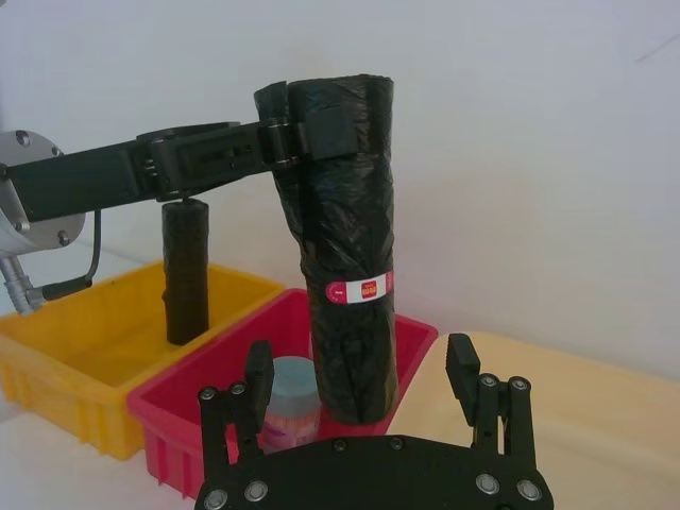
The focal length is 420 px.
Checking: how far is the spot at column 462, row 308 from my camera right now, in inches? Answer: Roughly 18.8 inches.
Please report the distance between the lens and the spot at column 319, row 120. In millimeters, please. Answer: It's about 157 millimeters away.
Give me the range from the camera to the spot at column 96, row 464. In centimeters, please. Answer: Its depth is about 31.5 centimeters.
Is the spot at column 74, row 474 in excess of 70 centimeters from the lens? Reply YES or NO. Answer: NO
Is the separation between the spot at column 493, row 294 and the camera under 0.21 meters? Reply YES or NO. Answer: NO
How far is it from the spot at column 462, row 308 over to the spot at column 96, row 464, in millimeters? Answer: The distance is about 377 millimeters.
